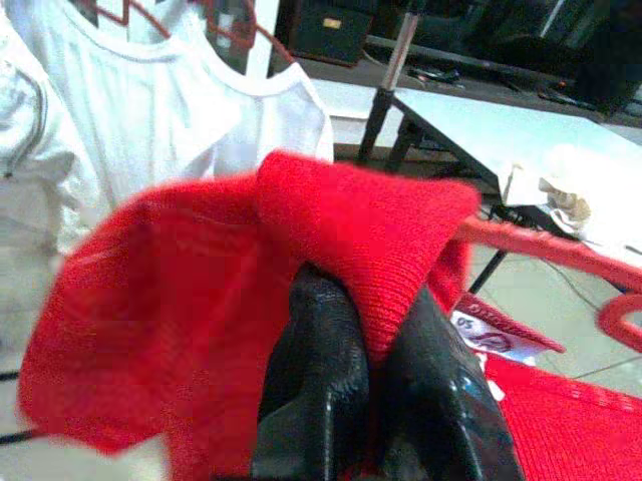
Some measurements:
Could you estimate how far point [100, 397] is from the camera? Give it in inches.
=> It's 7 in away.
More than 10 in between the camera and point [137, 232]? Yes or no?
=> no
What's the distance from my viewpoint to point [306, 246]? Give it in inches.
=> Depth: 3 in.
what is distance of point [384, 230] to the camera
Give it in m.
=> It's roughly 0.07 m from the lens.
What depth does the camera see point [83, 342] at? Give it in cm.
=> Its depth is about 15 cm.
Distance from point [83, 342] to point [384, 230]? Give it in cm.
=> Roughly 14 cm.
